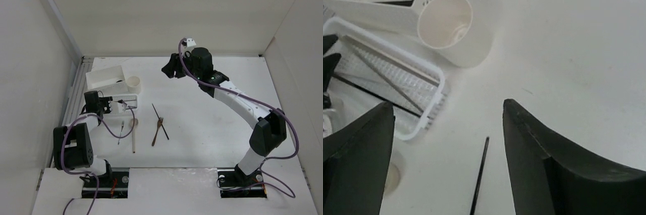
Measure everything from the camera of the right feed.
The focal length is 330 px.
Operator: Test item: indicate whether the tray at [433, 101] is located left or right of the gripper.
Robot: left
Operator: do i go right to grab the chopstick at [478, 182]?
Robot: Yes.
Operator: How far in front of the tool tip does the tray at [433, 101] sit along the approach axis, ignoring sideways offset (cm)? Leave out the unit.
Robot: 15.2
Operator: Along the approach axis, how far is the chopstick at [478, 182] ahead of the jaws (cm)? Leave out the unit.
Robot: 6.5
